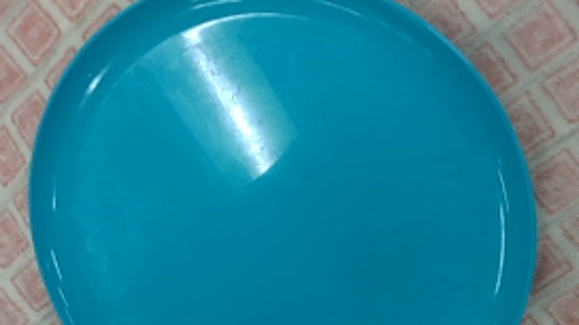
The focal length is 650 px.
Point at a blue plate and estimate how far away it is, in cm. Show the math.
Position in the image: (282, 204)
Edge pixels: (32, 215), (533, 215)
Size in pixels = 533 - 32 = 501 px
Real size ≈ 17.5 cm
Distance = focal length · real size / size in pixels = 650 · 17.5 / 501 = 22.7 cm
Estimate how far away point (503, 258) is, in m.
0.214
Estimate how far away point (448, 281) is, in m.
0.221
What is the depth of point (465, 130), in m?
0.209
